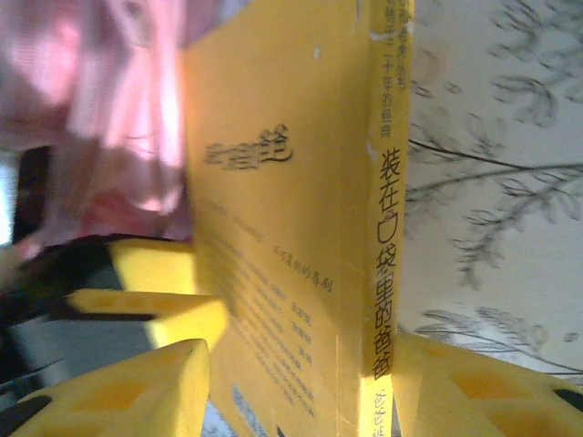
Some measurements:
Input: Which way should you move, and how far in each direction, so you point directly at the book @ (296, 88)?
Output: Depth aside, aligning with the book @ (296, 88) needs a move of 0.0 centimeters to the left and 6.3 centimeters up.
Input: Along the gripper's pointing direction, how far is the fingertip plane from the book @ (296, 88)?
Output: The forward offset of the book @ (296, 88) from the gripper's fingertips along the approach axis is 3.3 centimeters.
